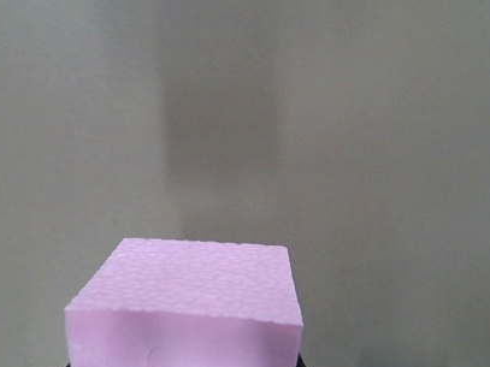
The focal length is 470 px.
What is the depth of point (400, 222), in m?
0.281
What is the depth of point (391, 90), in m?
0.263
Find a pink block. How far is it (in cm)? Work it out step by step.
Pixel: (186, 329)
Edge pixels: (69, 350), (297, 350)
Size in pixels = 297 − 69 = 228 px
True size ≈ 5.7 cm
Depth = focal length × true size ÷ size in pixels = 470 × 5.7 ÷ 228 = 11.8 cm
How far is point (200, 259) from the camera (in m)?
0.149
